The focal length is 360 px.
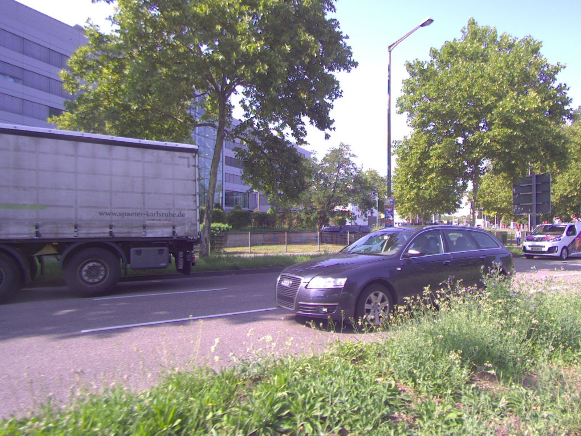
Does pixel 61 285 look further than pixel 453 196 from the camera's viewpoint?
No

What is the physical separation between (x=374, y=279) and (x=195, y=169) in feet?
19.5

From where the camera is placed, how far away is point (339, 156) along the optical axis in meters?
32.1

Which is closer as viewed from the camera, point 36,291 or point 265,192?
point 36,291

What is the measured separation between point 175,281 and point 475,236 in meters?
7.78

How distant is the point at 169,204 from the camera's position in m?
8.93

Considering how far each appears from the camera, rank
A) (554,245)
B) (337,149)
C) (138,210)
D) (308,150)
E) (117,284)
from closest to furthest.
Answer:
(138,210)
(117,284)
(554,245)
(337,149)
(308,150)

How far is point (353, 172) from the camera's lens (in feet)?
108

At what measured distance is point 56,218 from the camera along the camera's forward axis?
26.1 feet

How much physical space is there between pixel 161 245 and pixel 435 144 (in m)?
16.0

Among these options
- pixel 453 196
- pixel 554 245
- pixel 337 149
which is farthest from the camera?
pixel 453 196

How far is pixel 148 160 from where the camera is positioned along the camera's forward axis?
8746 mm

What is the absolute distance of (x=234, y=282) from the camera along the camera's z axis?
9.74 meters

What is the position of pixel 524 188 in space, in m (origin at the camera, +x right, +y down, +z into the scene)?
(16.79, -2.05, 24.51)

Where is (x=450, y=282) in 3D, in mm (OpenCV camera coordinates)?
(1724, 662, 3718)

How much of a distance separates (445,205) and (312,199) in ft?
73.6

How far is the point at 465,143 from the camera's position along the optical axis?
18691 millimetres

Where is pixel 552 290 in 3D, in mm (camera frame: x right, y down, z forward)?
(3496, 929, 4523)

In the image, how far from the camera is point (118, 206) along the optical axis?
8.41 m

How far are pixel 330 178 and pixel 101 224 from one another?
83.9 ft

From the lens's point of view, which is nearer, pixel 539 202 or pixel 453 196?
pixel 539 202

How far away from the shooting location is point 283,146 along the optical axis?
1589 cm

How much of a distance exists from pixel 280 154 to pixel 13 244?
423 inches
